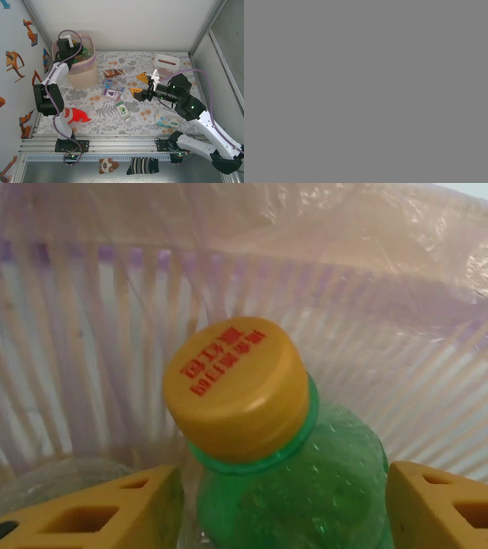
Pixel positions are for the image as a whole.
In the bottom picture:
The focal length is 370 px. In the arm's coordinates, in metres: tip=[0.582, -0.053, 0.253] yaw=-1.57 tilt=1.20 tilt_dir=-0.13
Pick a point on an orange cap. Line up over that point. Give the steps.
Orange cap: at (236, 387)
Going straight down, the gripper lands at: (284, 482)
Error right in the picture: about -0.019 m
Error up in the picture: about 0.005 m
Picture right, in the arm's axes = (cos(yaw), sin(yaw)) = (cos(-1.57), sin(-1.57)) = (0.001, -1.000)
Picture up, in the arm's axes = (-sin(yaw), cos(yaw)) = (1.000, 0.001)
Move = error right * picture right + error up * picture up = -0.019 * (0.001, -1.000) + 0.005 * (1.000, 0.001) = (0.005, 0.019) m
New position = tip + move = (0.582, -0.053) + (0.005, 0.019) = (0.587, -0.034) m
Distance to move = sqrt(0.005^2 + 0.019^2) = 0.01965 m
Lined up already (within 0.02 m)? 0.01965 < 0.02, so yes
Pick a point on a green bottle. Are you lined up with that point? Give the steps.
Green bottle: at (299, 508)
Going straight down, the gripper lands at: (284, 482)
Error right in the picture: about 0.001 m
Error up in the picture: about -0.008 m
Picture right, in the arm's axes = (cos(yaw), sin(yaw)) = (cos(-1.57), sin(-1.57)) = (0.001, -1.000)
Picture up, in the arm's axes = (-sin(yaw), cos(yaw)) = (1.000, 0.001)
Move = error right * picture right + error up * picture up = 0.001 * (0.001, -1.000) + (-0.008) * (1.000, 0.001) = (-0.008, -0.001) m
New position = tip + move = (0.582, -0.053) + (-0.008, -0.001) = (0.574, -0.054) m
Distance to move = sqrt((-0.008)^2 + (-0.001)^2) = 0.008 m
Lined up (within 0.02 m)? 0.008 < 0.02, so yes
